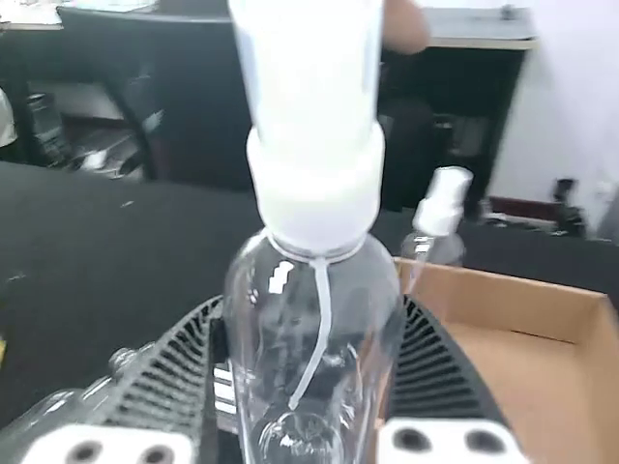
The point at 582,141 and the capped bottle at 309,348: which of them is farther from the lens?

It would be the point at 582,141.

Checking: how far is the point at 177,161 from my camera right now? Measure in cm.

That's 88.0 cm.

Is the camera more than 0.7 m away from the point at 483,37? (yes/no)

Yes.

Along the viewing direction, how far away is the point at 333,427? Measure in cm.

Close to 11.9 cm.

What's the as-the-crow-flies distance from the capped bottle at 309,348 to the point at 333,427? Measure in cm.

Looks like 3.1 cm.

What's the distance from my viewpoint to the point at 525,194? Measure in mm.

Maybe 1478 mm.

